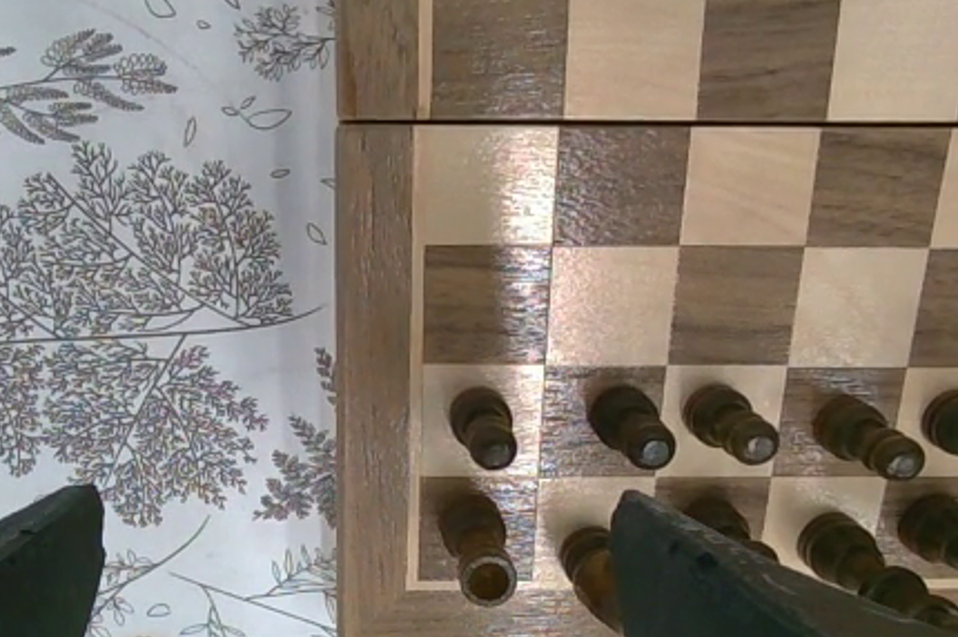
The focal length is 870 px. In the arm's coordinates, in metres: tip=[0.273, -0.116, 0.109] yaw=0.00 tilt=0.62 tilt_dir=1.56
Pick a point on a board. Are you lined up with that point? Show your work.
Board: pixel (716, 188)
Going straight down, the gripper lands at: (350, 401)
Error right in the picture ≈ 0.086 m
Error up in the picture ≈ 0.055 m
Picture right, in the arm's axes = (cos(yaw), sin(yaw)) = (cos(0.00), sin(0.00)) = (1.000, 0.000)
Picture up, in the arm's axes = (-sin(yaw), cos(yaw)) = (0.000, 1.000)
Move = error right × picture right + error up × picture up = 0.086 × (1.000, 0.000) + 0.055 × (0.000, 1.000) = (0.086, 0.055) m
Target = tip + move = (0.273, -0.116) + (0.086, 0.055) = (0.359, -0.061) m
Length of the move = √(0.086² + 0.055²) = 0.102 m
Lined up (within 0.02 m)? 0.102 ≥ 0.02, so no
